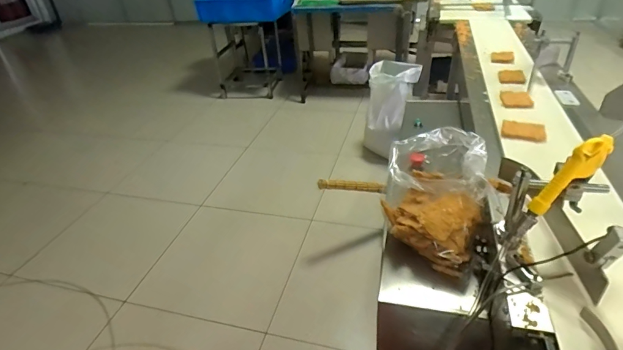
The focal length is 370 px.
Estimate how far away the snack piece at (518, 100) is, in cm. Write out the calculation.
Opposite edges: (500, 100), (533, 101)
Physical size ≈ 8.8 cm
Size in the image = √((533 − 500)² + (101 − 100)²) = 33 px
Distance from the camera = focal length × physical size / size in the image = 370 × 8.8 / 33 = 98.7 cm
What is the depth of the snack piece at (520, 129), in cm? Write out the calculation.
Opposite edges: (501, 128), (546, 134)
Physical size ≈ 10.4 cm
Size in the image = √((546 − 501)² + (134 − 128)²) = 45 px
Distance from the camera = focal length × physical size / size in the image = 370 × 10.4 / 45 = 85.5 cm
